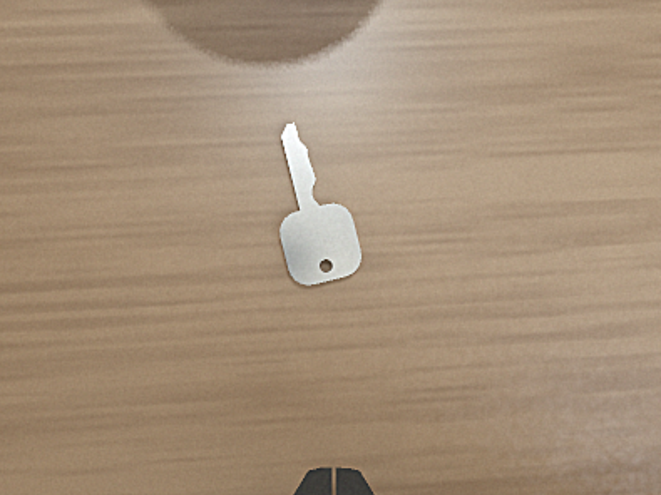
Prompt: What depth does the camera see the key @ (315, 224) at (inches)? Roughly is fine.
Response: around 8 inches

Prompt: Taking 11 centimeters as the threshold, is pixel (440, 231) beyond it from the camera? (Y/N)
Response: Y

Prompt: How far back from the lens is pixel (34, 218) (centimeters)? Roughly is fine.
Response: around 21 centimeters

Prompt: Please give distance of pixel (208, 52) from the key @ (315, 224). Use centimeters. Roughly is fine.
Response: around 6 centimeters

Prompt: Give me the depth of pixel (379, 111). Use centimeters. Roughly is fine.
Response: around 21 centimeters

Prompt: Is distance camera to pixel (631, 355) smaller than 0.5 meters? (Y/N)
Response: Y

